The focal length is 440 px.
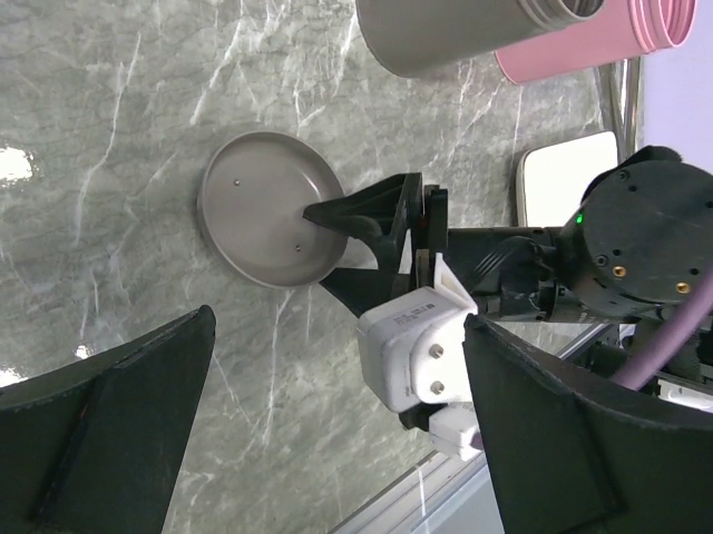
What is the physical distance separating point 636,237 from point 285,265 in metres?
0.224

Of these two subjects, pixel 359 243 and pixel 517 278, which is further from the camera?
pixel 359 243

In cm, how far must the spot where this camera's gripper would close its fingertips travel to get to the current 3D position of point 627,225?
13.7

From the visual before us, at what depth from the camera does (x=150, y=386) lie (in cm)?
10.6

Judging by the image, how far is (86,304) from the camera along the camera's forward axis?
0.259 m

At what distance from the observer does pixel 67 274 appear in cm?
25.1

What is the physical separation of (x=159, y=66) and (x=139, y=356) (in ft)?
0.772

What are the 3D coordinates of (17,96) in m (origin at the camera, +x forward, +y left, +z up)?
(0.229, 0.179, 0.092)

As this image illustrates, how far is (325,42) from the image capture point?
0.342 meters

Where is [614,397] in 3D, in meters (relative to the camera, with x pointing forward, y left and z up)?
(0.077, -0.046, -0.023)

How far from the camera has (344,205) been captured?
303mm

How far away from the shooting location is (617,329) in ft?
2.462

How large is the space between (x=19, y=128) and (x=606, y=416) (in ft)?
0.953

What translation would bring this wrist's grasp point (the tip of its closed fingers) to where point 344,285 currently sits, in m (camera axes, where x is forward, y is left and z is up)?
(0.168, 0.001, 0.006)

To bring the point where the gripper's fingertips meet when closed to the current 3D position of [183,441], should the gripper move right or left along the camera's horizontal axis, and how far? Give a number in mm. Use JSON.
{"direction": "left", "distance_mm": 44}

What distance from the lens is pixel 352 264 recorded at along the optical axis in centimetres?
38.3

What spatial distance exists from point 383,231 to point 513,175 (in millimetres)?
337

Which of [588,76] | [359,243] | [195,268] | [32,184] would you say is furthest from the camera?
[588,76]

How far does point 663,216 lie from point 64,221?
0.306m

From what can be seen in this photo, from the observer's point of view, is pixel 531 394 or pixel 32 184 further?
pixel 32 184

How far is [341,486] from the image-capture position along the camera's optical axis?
403 millimetres

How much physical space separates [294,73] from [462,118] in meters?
0.202

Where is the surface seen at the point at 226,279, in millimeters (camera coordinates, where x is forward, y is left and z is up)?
(312, 92, -7)

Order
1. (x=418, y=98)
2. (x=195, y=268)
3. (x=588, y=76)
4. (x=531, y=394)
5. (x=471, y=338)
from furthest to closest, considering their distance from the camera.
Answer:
(x=588, y=76), (x=418, y=98), (x=195, y=268), (x=471, y=338), (x=531, y=394)

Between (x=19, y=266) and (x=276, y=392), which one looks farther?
(x=276, y=392)

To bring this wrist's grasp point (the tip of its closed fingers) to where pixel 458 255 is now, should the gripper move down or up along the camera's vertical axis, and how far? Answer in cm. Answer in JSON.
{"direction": "up", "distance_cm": 2.6}

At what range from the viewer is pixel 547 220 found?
559 mm
